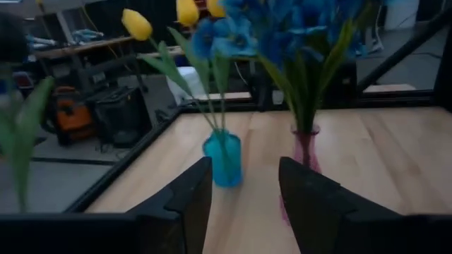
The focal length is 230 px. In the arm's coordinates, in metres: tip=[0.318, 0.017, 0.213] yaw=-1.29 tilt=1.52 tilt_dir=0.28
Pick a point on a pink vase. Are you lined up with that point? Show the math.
Pink vase: at (301, 148)
Where the gripper would land, going straight down: below the image
Offset right in the image ≈ 0.070 m
Offset up in the image ≈ 0.146 m
Image right, in the arm's axes = (cos(yaw), sin(yaw)) = (cos(-1.29), sin(-1.29)) = (0.277, -0.961)
Image up, in the arm's axes = (-sin(yaw), cos(yaw)) = (0.961, 0.277)
Move = offset right · image right + offset up · image up = 0.070 · (0.277, -0.961) + 0.146 · (0.961, 0.277) = (0.160, -0.027) m
Goal = tip + move = (0.318, 0.017) + (0.160, -0.027) = (0.478, -0.010) m
Length of the move = √(0.160² + (-0.027)²) = 0.162 m
Lined up (within 0.02 m)? 0.162 ≥ 0.02, so no
